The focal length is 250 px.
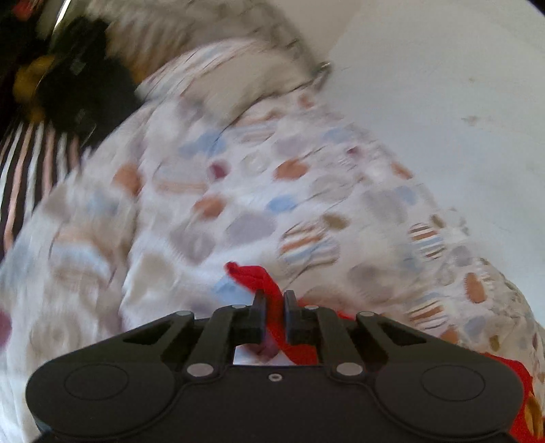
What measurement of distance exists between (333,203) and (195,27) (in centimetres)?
99.9

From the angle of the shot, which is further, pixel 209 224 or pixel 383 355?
pixel 209 224

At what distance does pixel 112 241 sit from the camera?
246 millimetres

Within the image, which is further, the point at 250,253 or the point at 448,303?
the point at 448,303

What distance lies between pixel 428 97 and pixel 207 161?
1.30m

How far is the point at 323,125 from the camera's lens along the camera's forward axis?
0.54 m

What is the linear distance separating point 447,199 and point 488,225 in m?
0.27

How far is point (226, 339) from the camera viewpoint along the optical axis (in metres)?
0.08

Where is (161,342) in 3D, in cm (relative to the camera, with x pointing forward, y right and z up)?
(7.0, -3.6, -3.4)

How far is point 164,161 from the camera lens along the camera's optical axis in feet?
1.25

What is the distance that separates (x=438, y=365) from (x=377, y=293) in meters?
0.23

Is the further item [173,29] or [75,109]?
[173,29]

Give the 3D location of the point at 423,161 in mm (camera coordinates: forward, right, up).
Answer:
(1148, 784, 394)

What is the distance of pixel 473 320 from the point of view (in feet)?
1.05

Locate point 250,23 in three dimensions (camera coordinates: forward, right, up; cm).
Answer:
(88.2, -12.1, 99.8)

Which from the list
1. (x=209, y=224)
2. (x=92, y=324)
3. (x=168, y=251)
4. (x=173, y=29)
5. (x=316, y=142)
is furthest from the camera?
(x=173, y=29)

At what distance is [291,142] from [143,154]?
0.27 metres

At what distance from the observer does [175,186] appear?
0.36 metres

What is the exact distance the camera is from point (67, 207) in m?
0.23

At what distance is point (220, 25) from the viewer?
81.2 centimetres

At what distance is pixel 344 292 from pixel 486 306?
1.043ft

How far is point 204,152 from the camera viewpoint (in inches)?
17.25

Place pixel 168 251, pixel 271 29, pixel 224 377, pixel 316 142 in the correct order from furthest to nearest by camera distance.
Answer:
pixel 271 29, pixel 316 142, pixel 168 251, pixel 224 377
